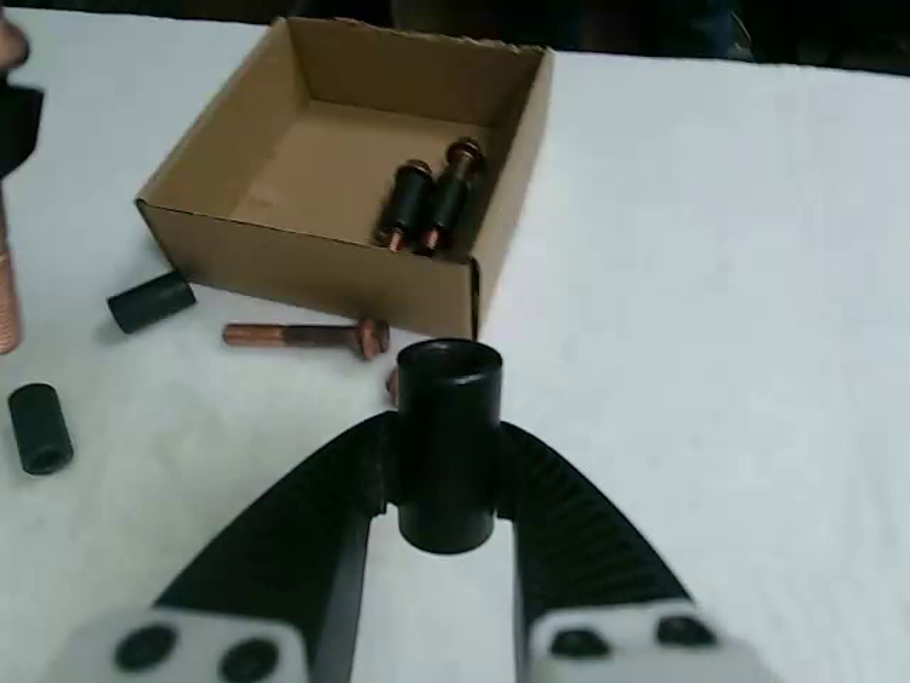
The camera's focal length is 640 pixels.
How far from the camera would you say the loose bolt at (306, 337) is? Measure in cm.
Roughly 28 cm
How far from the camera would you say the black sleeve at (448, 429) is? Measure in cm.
Roughly 12 cm
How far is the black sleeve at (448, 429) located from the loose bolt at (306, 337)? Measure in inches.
Roughly 7 in
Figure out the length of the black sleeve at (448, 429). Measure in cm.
Roughly 4 cm
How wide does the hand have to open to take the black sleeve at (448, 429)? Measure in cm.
Roughly 2 cm
